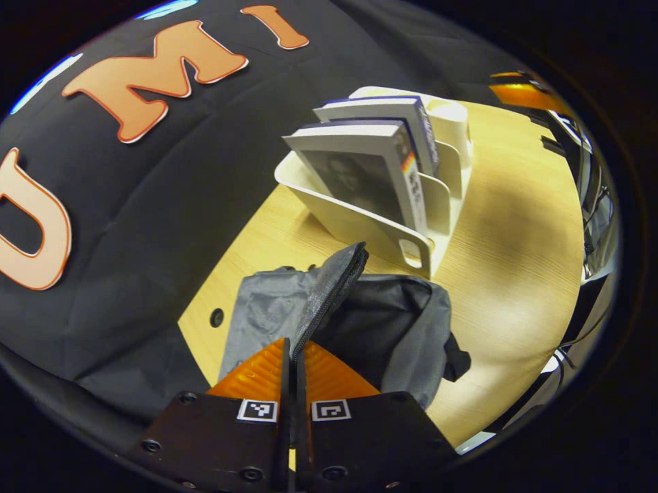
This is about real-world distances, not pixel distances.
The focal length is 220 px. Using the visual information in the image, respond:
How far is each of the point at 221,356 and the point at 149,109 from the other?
2.112ft

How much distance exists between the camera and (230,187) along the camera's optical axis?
49.8 centimetres

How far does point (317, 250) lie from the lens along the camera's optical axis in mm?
461

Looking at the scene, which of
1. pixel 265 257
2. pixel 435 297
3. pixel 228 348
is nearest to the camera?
pixel 435 297

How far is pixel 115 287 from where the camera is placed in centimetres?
32.0

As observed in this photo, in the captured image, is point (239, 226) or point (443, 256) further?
point (239, 226)

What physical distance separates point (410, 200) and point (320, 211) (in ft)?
0.513

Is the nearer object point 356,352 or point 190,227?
point 356,352

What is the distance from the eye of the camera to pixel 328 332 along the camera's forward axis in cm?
32.1

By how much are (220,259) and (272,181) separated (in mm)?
302

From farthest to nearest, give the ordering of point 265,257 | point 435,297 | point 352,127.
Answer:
point 265,257 > point 435,297 > point 352,127

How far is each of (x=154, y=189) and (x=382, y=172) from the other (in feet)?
1.416

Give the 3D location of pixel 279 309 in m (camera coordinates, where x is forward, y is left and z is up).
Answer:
(0.376, 0.086, -0.130)

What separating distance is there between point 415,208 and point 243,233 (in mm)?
487

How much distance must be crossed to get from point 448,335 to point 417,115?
0.301 m

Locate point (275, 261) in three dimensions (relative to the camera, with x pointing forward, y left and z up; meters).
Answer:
(0.496, 0.124, -0.039)

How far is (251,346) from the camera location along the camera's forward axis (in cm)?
35.0

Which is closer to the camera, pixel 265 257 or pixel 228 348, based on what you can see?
pixel 228 348

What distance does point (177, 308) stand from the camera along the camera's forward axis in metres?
0.506

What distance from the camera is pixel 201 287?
552 millimetres

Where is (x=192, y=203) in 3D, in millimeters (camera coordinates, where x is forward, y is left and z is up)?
(428, 313, 118)

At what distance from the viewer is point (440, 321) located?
24.9cm

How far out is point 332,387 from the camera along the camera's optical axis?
8.0 cm
